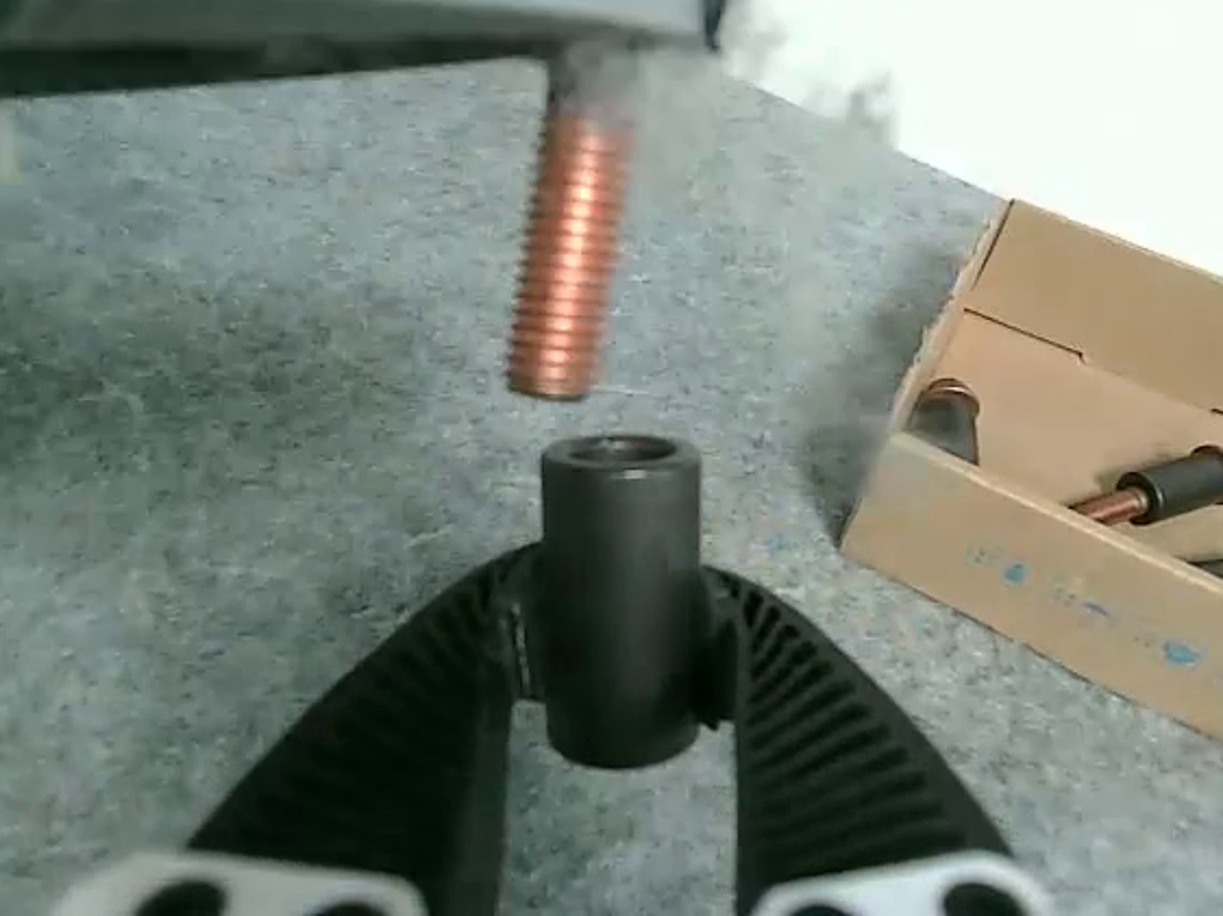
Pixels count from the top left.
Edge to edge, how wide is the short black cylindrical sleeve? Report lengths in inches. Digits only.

0.9

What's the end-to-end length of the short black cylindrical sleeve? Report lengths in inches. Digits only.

1.6

